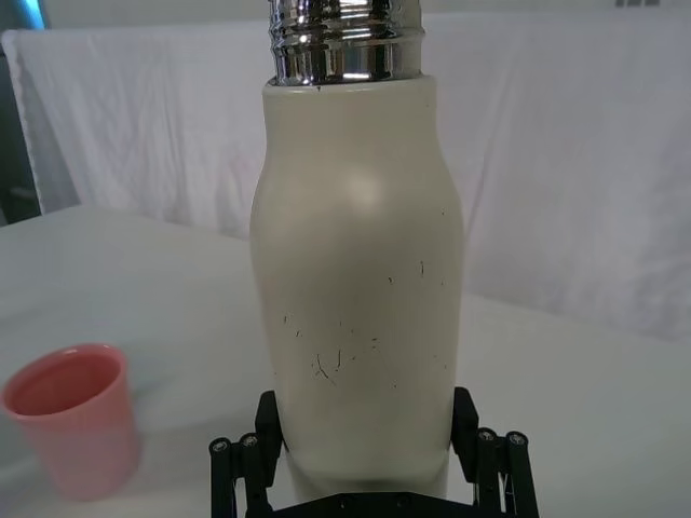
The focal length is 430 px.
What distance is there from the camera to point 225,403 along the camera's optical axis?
35.7cm

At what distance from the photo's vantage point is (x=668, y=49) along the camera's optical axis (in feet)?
1.32

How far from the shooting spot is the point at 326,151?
10.4 centimetres

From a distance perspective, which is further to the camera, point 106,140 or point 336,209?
point 106,140

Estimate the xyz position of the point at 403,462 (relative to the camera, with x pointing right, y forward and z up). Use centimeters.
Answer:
(1.8, 14.1, -6.6)

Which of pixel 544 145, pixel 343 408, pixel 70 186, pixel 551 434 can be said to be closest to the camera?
pixel 343 408

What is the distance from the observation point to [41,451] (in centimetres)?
24.8

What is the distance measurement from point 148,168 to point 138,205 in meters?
0.09

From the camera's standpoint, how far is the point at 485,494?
0.430ft

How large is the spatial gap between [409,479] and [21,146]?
44.42 inches

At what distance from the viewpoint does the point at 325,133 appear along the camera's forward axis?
10.3 centimetres

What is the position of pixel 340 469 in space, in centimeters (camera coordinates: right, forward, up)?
(-0.3, 14.2, -6.8)

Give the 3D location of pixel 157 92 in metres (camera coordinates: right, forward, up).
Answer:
(-0.325, 0.714, 0.294)

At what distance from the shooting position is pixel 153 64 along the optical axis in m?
0.69

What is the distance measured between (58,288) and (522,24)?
627mm

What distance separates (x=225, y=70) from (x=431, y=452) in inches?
25.44

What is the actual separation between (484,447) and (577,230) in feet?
1.41

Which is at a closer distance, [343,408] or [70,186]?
[343,408]

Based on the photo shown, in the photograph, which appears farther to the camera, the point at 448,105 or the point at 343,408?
the point at 448,105

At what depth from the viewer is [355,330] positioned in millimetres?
119

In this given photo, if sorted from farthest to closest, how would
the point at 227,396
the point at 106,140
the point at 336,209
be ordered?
the point at 106,140 > the point at 227,396 > the point at 336,209

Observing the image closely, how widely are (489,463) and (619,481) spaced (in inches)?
8.83

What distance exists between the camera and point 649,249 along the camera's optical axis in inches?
18.59
